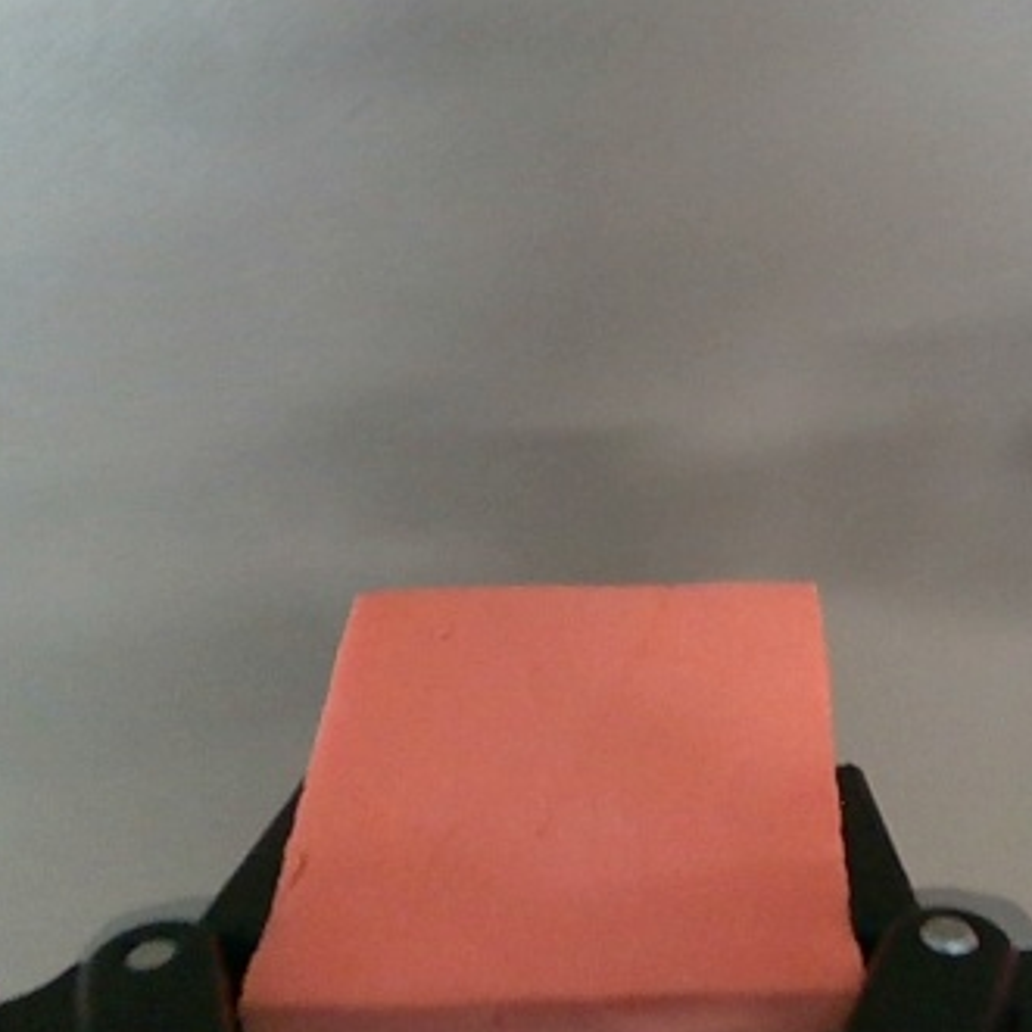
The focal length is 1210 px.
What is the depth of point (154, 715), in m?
0.305
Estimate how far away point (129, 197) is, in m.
0.249
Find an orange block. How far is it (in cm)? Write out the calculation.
Pixel: (565, 883)
Opposite edges: (288, 851), (840, 851)
Size in pixels = 840 − 288 = 552 px
Actual size ≈ 6.0 cm
Depth = focal length × actual size / size in pixels = 1210 × 6.0 / 552 = 13.2 cm
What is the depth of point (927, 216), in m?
0.226
